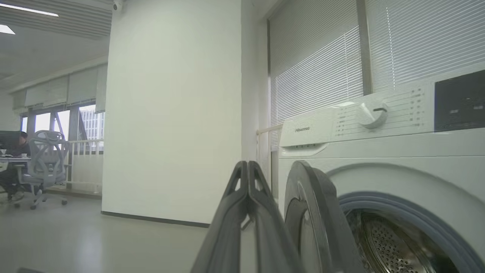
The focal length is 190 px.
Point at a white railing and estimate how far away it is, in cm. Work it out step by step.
Position in the image: (83, 161)
Edges: (82, 190), (85, 140)
Size in pixels = sqrt((85 - 82)^2 + (190 - 140)^2) = 50 px
Real size: about 87.5 cm
Distance = focal length * real size / size in pixels = 190 * 87.5 / 50 = 332.5 cm
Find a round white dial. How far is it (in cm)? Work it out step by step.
Position in the image: (371, 109)
Edges: (372, 101), (372, 128)
Size in pixels = 128 - 101 = 27 px
Real size: about 5.4 cm
Distance = focal length * real size / size in pixels = 190 * 5.4 / 27 = 38.0 cm
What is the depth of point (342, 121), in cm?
43.1
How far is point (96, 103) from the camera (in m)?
3.225
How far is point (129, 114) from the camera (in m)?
2.369
